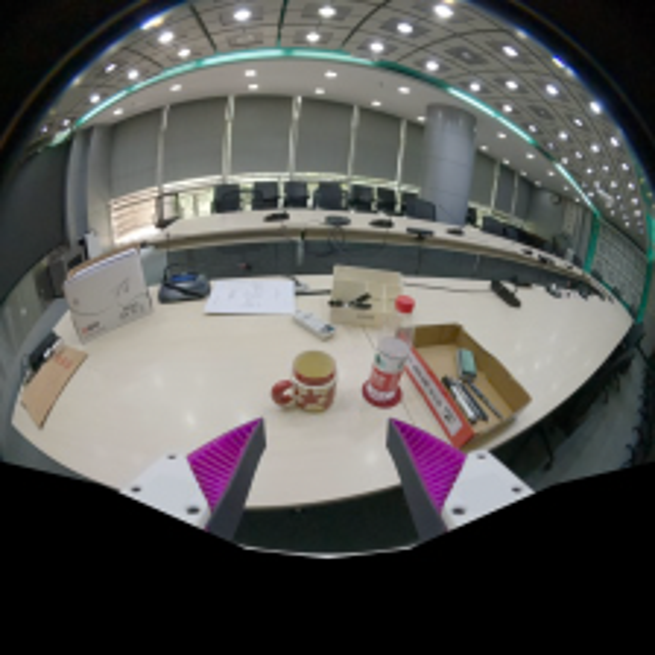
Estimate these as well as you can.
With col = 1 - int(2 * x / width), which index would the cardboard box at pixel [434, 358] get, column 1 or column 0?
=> column 0
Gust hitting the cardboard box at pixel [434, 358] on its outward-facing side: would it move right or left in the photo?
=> left
